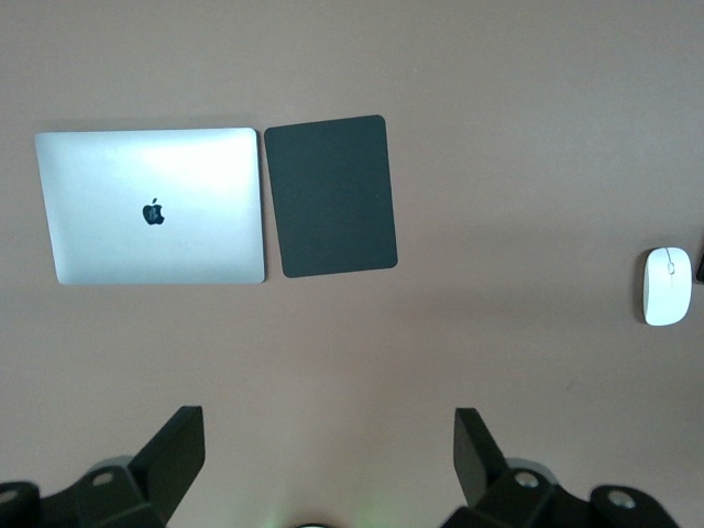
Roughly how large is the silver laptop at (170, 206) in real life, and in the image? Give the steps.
Physical size ≈ 30.5 cm
Endpoints: (47, 209), (260, 205)
Size in pixels = √((260 − 47)² + (209 − 205)²) = 213 px
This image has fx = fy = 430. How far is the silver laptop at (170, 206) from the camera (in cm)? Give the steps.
Depth = focal length × physical size ÷ size in pixels = 430 × 30.5 ÷ 213 = 61.6 cm
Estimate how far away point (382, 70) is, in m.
0.555
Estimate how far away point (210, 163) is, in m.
0.575
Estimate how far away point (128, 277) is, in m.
0.614
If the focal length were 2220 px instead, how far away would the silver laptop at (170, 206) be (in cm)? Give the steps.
Depth = focal length × physical size ÷ size in pixels = 2220 × 30.5 ÷ 213 = 317.9 cm
